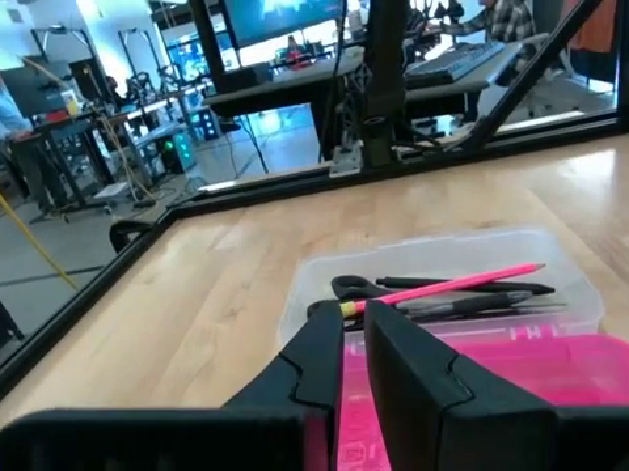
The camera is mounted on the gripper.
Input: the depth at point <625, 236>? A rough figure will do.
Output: about 39 cm
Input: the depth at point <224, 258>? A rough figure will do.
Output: about 56 cm
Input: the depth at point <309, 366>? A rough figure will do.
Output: about 7 cm
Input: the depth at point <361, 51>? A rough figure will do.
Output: about 57 cm
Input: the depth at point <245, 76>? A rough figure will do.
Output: about 118 cm
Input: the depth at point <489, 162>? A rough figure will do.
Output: about 64 cm
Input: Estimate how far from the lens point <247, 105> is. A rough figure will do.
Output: about 118 cm
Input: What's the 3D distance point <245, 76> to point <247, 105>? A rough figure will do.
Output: about 8 cm
